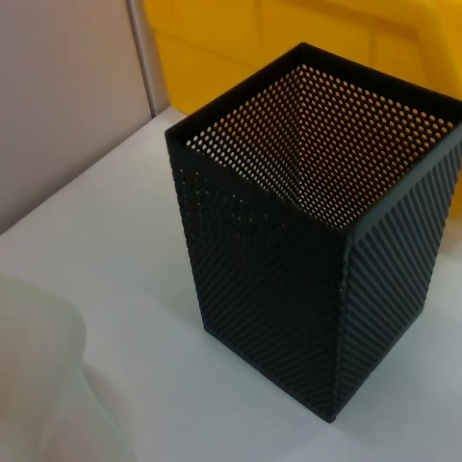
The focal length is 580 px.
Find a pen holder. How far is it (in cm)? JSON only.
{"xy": [320, 241], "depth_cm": 15.9}
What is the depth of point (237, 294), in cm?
21.6
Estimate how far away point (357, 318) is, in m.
0.191
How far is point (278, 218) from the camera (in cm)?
16.6
